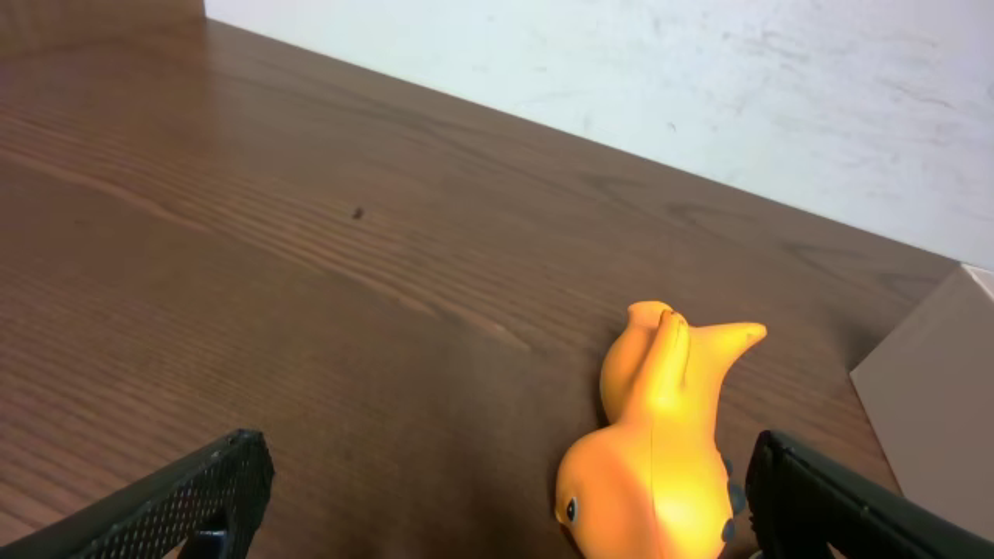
Query: What is the remaining forward travel for the fingers to reach the orange plastic toy?
Result: about 2.3 inches
Query: Which direction, left or right, aligns the end effector with the orange plastic toy?
Result: right
